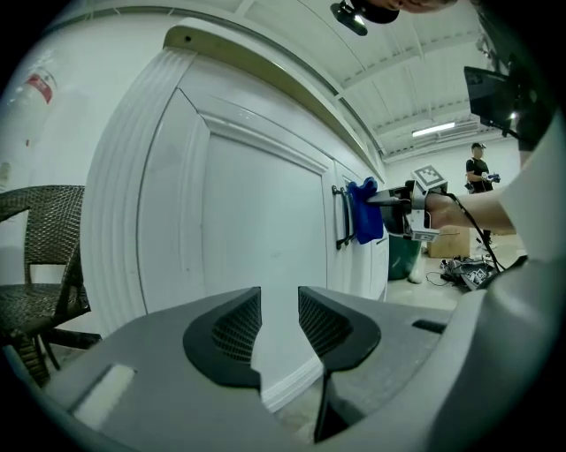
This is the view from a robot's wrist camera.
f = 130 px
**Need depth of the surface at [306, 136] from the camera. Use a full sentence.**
Seen from the camera, the surface at [306, 136] lies at a depth of 0.211m.

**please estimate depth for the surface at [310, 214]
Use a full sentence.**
The distance from the camera to the surface at [310, 214] is 0.205m.

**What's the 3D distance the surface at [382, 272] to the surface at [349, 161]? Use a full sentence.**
The segment joining the surface at [382, 272] and the surface at [349, 161] has a length of 0.563m.

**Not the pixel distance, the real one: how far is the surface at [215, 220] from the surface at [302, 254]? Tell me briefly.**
Straight-line distance, the surface at [215, 220] to the surface at [302, 254]: 0.125m.

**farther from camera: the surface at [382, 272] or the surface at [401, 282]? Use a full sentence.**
Checking the surface at [382, 272] against the surface at [401, 282], the farther from the camera turns out to be the surface at [401, 282].

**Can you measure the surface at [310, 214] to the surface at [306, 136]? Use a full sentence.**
The straight-line distance between the surface at [310, 214] and the surface at [306, 136] is 0.140m.

